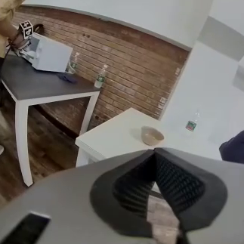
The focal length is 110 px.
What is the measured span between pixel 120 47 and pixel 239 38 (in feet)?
3.298

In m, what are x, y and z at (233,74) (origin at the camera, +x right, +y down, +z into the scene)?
(0.822, -0.315, 0.538)

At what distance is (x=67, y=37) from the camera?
1.085m

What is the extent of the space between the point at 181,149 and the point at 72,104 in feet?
3.875

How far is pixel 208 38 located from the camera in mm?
511

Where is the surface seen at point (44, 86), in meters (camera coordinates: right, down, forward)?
(-0.461, -0.181, 0.605)

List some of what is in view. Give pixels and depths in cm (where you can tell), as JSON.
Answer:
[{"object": "grey table", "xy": [37, 81]}, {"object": "wooden floor", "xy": [60, 143], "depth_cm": 128.3}, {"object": "person", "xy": [4, 32]}]

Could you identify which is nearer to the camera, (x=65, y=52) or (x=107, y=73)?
(x=65, y=52)

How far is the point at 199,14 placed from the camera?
1.657 feet

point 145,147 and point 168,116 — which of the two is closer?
point 145,147

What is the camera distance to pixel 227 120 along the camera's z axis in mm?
797

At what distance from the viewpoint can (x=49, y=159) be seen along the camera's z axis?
3.474 ft

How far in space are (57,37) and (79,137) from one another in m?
1.472

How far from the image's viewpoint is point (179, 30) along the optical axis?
2.019 ft

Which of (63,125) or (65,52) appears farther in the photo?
(63,125)

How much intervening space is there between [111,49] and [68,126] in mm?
1020

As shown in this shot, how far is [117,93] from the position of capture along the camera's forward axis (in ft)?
3.531

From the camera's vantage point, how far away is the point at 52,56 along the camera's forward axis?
2.495 ft
